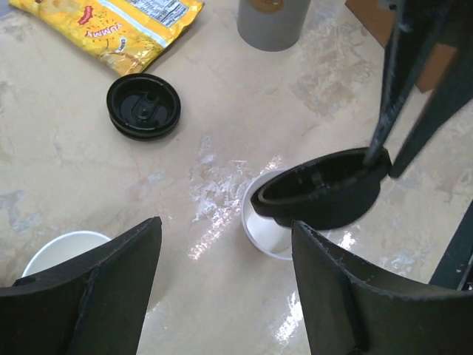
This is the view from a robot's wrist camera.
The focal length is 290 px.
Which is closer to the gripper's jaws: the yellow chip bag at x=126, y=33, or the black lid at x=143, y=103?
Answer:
the black lid
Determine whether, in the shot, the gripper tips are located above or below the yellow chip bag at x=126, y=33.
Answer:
below
